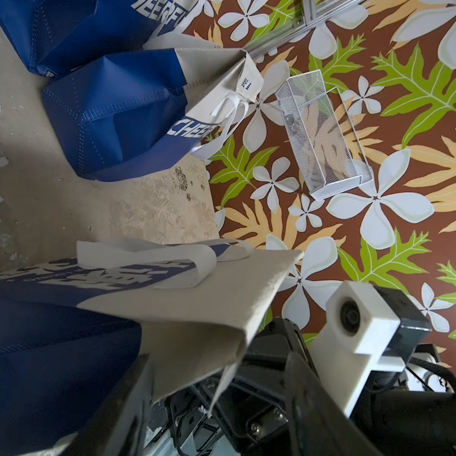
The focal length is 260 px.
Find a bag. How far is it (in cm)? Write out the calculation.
Position in the image: (137, 106)
Opposite edges: (59, 141), (257, 70)
Size in pixels = √((257 − 59)² + (141 − 70)²) = 210 px
Actual size ≈ 27.4 cm
Depth = focal length × actual size ÷ size in pixels = 260 × 27.4 ÷ 210 = 33.9 cm
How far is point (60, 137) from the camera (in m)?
0.336
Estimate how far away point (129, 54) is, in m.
0.283
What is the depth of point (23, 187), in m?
0.290
